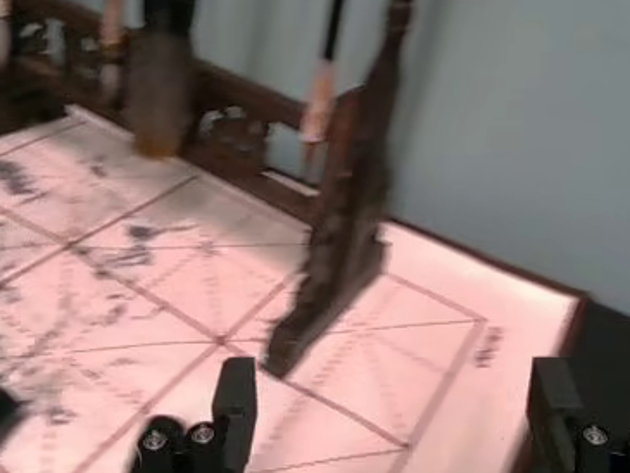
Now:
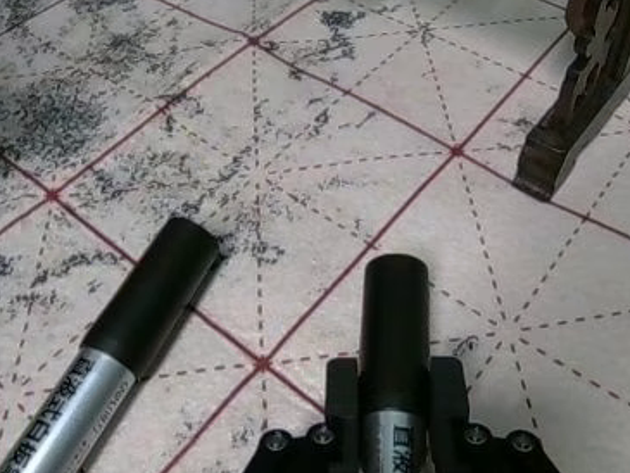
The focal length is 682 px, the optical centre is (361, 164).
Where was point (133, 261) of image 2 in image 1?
out of view
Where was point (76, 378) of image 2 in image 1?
out of view
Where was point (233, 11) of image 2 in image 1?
[55, 219]
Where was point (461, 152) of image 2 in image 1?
[224, 342]
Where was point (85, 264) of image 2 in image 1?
out of view
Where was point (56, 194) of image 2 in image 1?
out of view
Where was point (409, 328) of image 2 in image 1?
hidden
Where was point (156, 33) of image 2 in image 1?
out of view
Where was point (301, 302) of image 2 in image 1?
[82, 454]
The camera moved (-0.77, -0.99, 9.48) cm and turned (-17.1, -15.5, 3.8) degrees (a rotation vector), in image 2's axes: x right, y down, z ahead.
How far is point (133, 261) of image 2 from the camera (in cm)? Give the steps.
In image 1: out of view, so can't triangulate
Estimated depth ≈ 21.8 cm
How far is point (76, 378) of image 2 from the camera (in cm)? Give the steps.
In image 1: out of view, so can't triangulate
Estimated depth ≈ 17.5 cm
